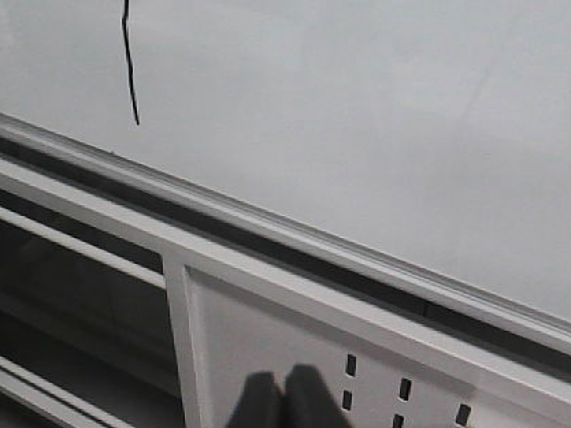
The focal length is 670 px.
Input: Given the spot at (167, 282) and the spot at (344, 146), return the one farther from the camera.
Output: spot at (167, 282)
Input: please estimate depth for the spot at (188, 330)
(in centimetres) Digits only.
Output: 50.9
Input: What's the depth to the spot at (345, 349)? (in centimetres) Digits only.
Output: 44.2
Input: I'd like the distance from the camera to the spot at (80, 86). (in centimetres) Digits only.
Output: 41.8
Input: How far is the spot at (80, 86) located from the spot at (345, 349)? (in centimetres) Digits only.
Output: 23.8
Input: Depth of the spot at (97, 112) from the viewer? (in centimetres) Digits only.
Output: 42.4
